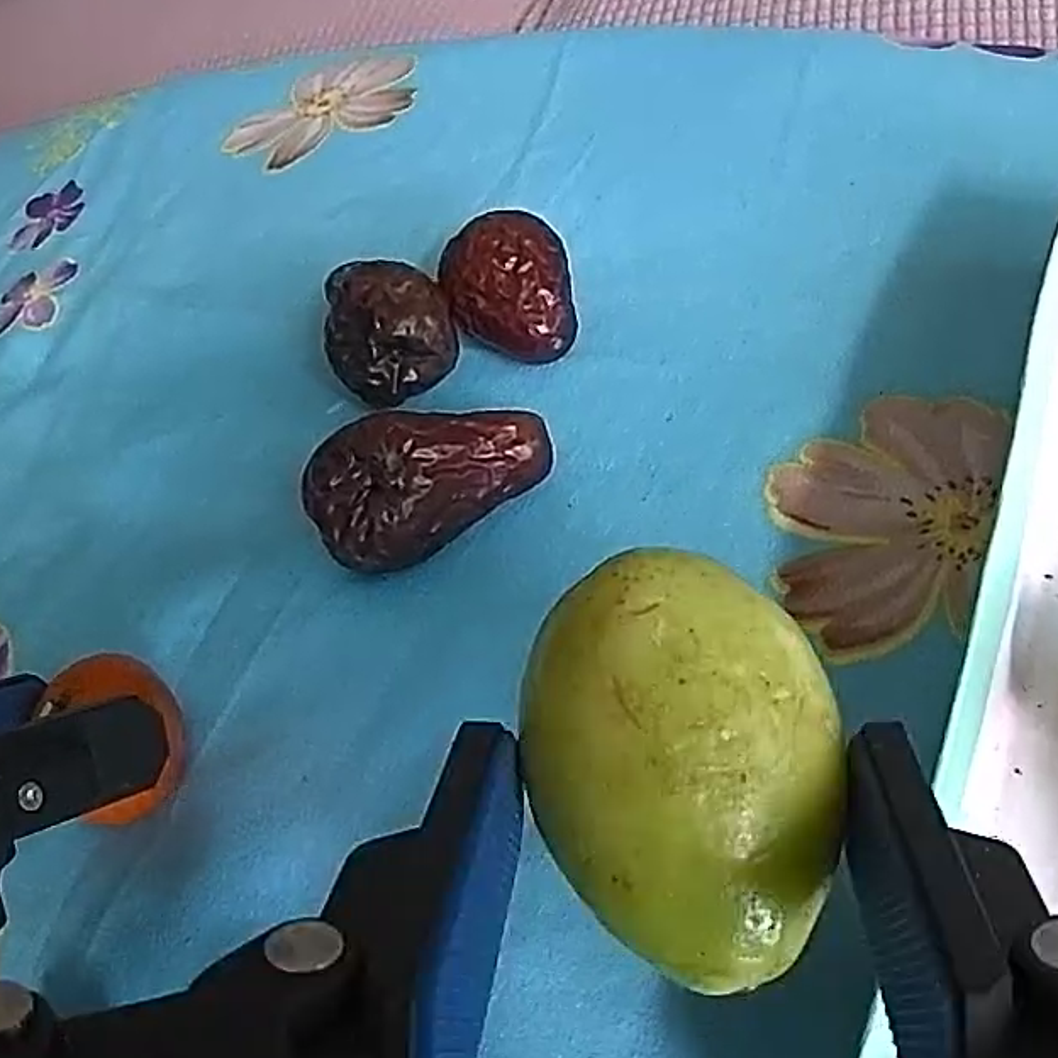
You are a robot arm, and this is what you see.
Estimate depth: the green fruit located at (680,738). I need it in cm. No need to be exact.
10 cm.
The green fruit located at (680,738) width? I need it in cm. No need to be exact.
3 cm.
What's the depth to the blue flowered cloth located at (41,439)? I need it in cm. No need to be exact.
28 cm.
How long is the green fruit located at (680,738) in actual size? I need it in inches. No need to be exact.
2 in.
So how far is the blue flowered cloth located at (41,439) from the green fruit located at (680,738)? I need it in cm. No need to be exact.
27 cm.
